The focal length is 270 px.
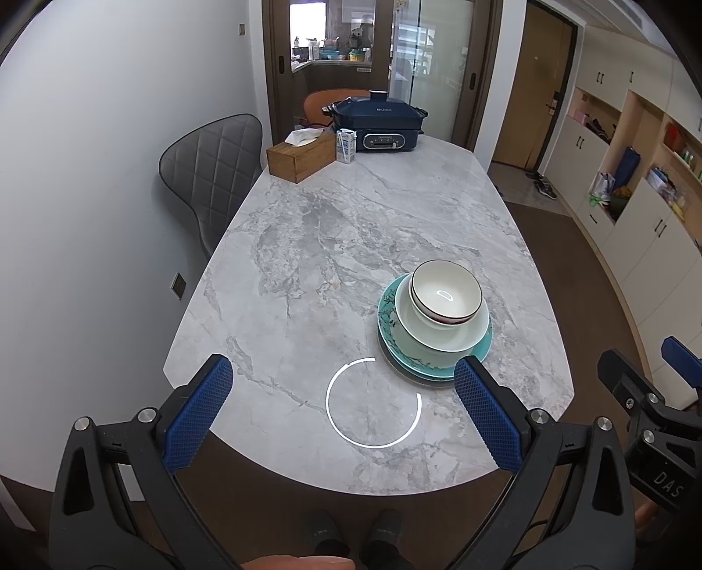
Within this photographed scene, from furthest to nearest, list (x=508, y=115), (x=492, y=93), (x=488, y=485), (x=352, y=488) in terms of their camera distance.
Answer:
(x=508, y=115)
(x=492, y=93)
(x=488, y=485)
(x=352, y=488)

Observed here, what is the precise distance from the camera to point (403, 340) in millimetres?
399

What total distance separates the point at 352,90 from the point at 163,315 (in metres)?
1.349

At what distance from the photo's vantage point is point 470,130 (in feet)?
5.599

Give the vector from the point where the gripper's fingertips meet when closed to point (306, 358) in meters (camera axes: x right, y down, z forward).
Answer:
(-0.058, 0.090, 0.290)

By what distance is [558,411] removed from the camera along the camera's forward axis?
0.337 meters

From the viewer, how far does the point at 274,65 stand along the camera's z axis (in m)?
1.380

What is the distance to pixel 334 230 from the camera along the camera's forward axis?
0.612m

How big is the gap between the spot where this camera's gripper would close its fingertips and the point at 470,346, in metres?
0.293

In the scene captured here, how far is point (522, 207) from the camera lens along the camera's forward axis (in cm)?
207.2

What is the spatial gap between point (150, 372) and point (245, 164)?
3.038ft

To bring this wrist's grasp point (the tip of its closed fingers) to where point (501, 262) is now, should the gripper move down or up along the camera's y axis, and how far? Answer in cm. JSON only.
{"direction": "up", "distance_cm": 7.8}

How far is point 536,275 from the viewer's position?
543mm

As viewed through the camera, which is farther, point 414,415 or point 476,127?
point 476,127

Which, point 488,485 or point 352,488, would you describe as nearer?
point 352,488

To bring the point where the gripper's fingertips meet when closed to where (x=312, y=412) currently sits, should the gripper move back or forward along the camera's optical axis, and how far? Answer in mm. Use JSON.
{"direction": "forward", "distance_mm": 235}

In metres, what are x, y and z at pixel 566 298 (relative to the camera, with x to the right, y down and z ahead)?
(1.552, 0.121, 1.405)

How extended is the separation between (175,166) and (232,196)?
288mm

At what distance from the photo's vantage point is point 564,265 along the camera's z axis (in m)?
1.608

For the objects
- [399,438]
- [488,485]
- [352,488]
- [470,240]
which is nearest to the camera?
[352,488]

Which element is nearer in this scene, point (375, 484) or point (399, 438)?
point (375, 484)

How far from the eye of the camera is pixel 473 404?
0.093 meters

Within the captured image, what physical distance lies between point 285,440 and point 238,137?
1030 mm

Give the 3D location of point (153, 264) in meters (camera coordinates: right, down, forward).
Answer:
(-0.720, -0.064, 0.850)

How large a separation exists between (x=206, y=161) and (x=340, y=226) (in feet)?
2.046

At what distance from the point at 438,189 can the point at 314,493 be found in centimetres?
119.1

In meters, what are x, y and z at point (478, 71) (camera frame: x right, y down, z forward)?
(0.978, -1.507, 1.327)
